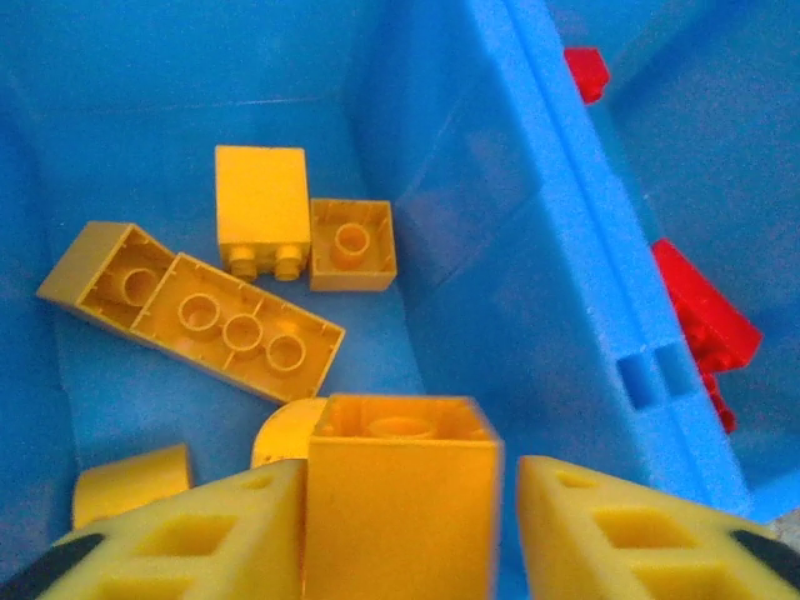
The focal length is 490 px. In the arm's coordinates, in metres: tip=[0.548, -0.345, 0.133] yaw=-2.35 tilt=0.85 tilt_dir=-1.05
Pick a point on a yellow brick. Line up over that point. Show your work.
Yellow brick: pixel (400, 501)
Spot straight below the gripper: (413, 485)
Gap right in the picture: about -0.007 m
Gap up in the picture: about -0.003 m
Picture right, in the arm's axes = (cos(yaw), sin(yaw)) = (cos(-2.35), sin(-2.35)) = (-0.703, -0.711)
Picture up, in the arm's axes = (-sin(yaw), cos(yaw)) = (0.711, -0.703)
Move = gap right * picture right + gap up * picture up = -0.007 * (-0.703, -0.711) + (-0.003) * (0.711, -0.703) = (0.003, 0.007) m
Goal = tip + move = (0.548, -0.345) + (0.003, 0.007) = (0.551, -0.338) m
Length of the move = sqrt(0.003^2 + 0.007^2) = 0.008 m
Lined up before the move (within 0.02 m)? 0.008 < 0.02, so yes
